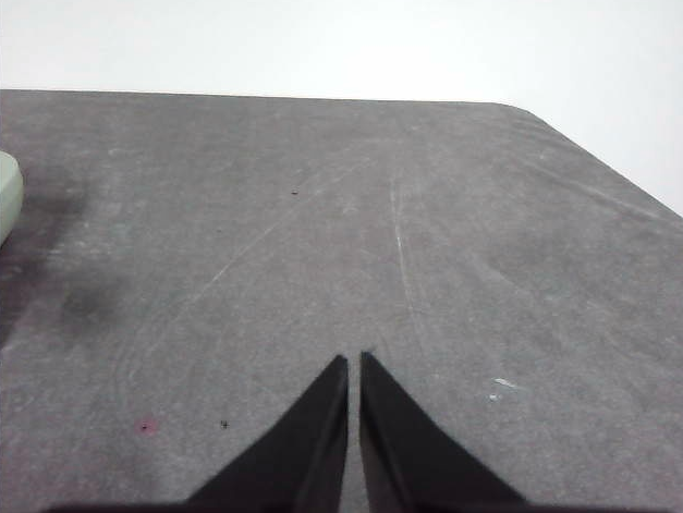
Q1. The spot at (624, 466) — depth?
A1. About 24.2 centimeters from the camera.

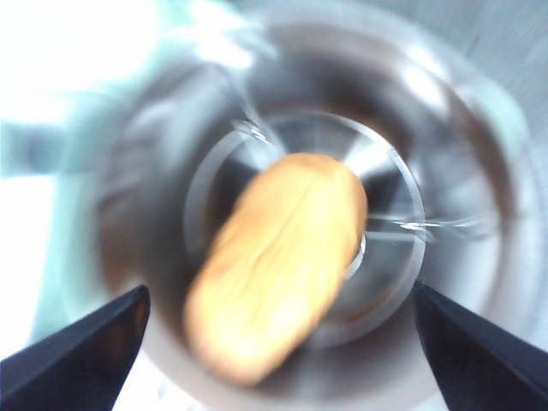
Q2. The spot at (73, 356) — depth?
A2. About 8.5 centimeters from the camera.

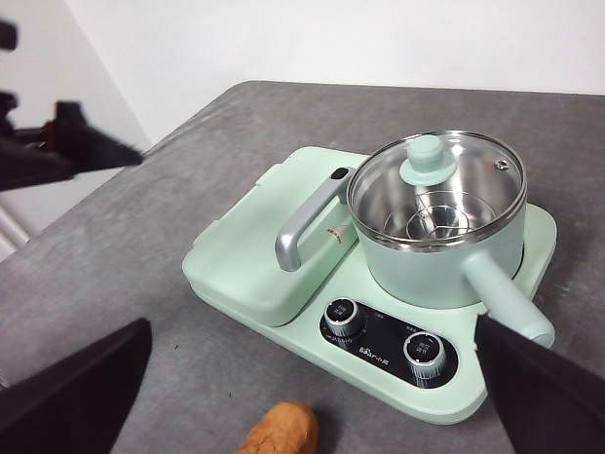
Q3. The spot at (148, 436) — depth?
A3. About 46.6 centimeters from the camera.

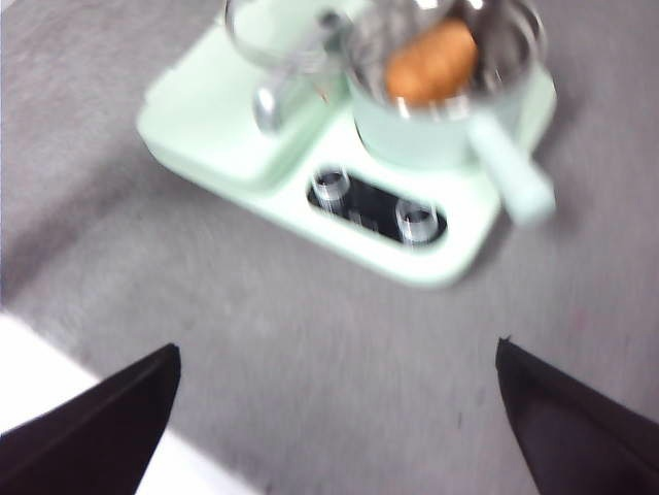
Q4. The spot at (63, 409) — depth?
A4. About 8.8 centimeters from the camera.

